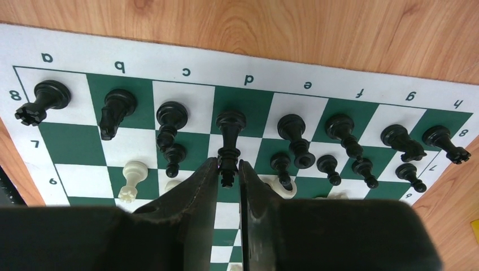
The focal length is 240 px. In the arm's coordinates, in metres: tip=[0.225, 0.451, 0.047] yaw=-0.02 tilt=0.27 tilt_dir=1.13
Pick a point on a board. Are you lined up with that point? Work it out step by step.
Board: pixel (217, 81)
Going straight down, the gripper lands at: (227, 163)
Error right in the image ≈ -0.003 m
Error up in the image ≈ 0.042 m
Image right, in the arm's axes = (cos(yaw), sin(yaw)) = (cos(-0.02), sin(-0.02)) = (1.000, -0.020)
Image up, in the arm's axes = (-sin(yaw), cos(yaw)) = (0.020, 1.000)
Move = error right * image right + error up * image up = -0.003 * (1.000, -0.020) + 0.042 * (0.020, 1.000) = (-0.002, 0.042) m
Goal = tip + move = (0.225, 0.451) + (-0.002, 0.042) = (0.223, 0.493) m
Length of the move = sqrt((-0.002)^2 + 0.042^2) = 0.042 m
Lined up (within 0.02 m)? 0.042 >= 0.02, so no
